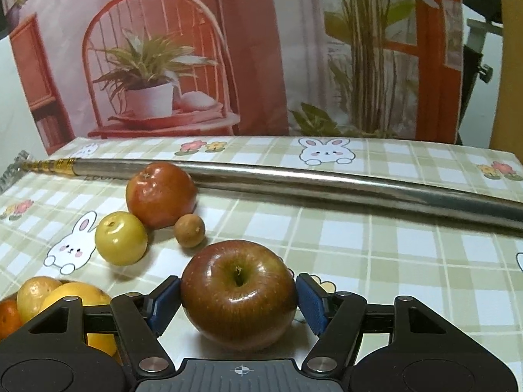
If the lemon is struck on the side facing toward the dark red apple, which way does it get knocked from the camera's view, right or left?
left
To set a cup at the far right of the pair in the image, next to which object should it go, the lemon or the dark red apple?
the dark red apple
